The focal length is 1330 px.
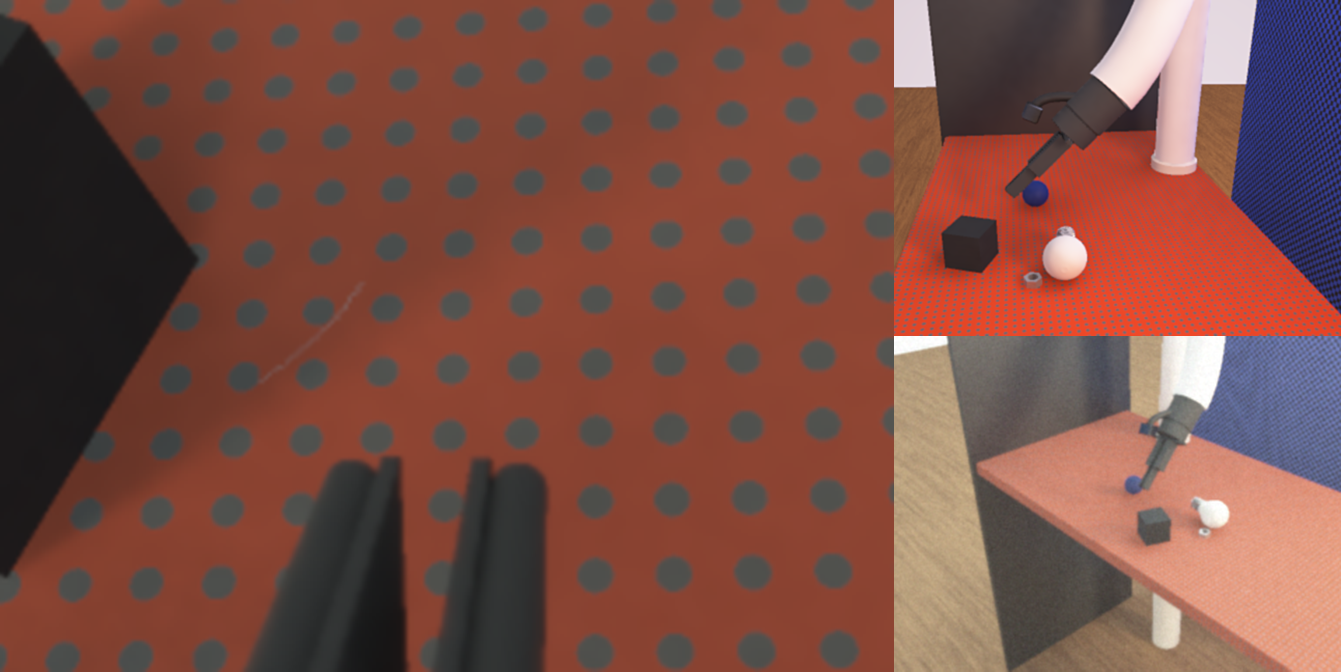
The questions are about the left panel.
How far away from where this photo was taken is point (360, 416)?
6.89 inches

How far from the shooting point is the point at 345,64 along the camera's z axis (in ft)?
0.663

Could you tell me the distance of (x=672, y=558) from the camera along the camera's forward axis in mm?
158

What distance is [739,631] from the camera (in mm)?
153

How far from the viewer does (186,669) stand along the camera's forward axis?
0.537ft

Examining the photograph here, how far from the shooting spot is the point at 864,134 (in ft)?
0.590

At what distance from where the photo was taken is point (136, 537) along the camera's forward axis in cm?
17.3

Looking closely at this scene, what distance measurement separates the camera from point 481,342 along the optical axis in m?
0.176
